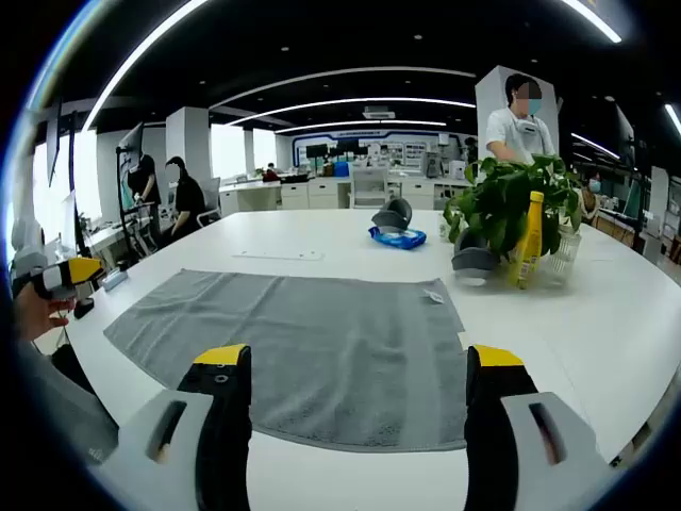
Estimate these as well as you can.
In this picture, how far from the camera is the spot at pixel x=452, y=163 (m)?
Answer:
approx. 3.210 meters
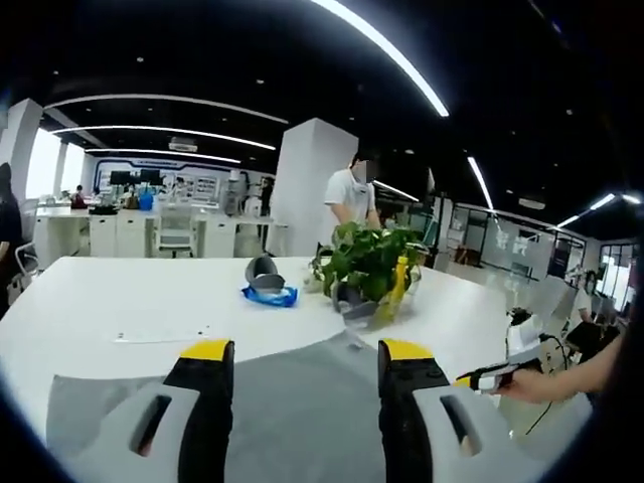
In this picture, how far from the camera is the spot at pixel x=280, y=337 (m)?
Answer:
approx. 0.474 meters
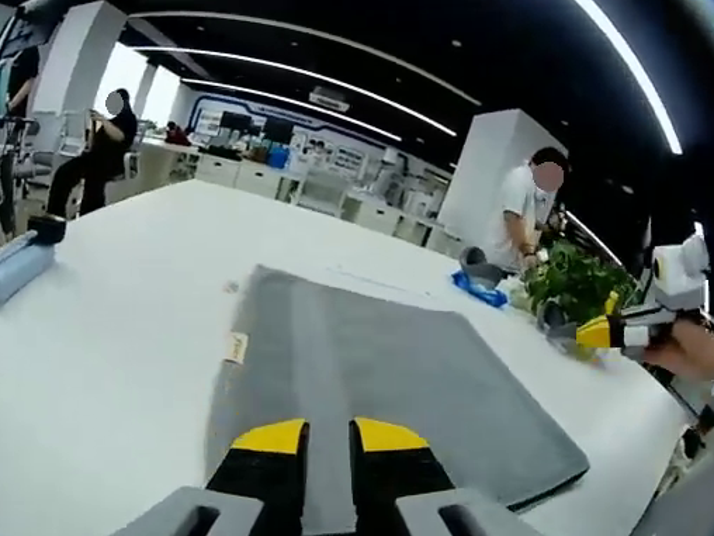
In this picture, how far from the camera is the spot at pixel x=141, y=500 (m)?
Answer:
approx. 0.086 meters
